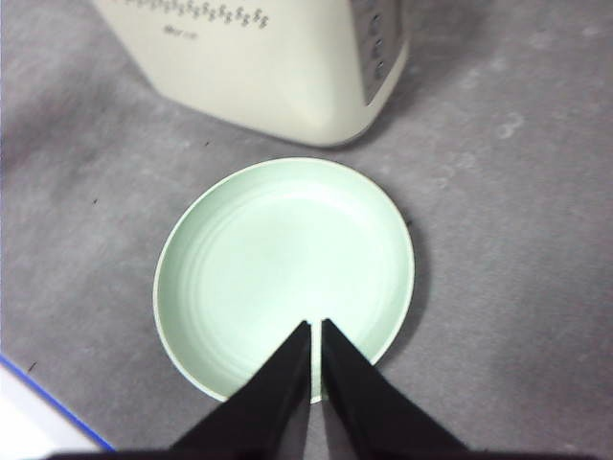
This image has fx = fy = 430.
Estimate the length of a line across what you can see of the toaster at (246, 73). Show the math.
Real size ≈ 23.9 cm
Edge pixels: (145, 73), (400, 73)
Size in pixels = 400 - 145 = 255 px
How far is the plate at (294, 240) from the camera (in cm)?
32.8
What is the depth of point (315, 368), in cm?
30.4
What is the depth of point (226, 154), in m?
0.417
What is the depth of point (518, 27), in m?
0.422
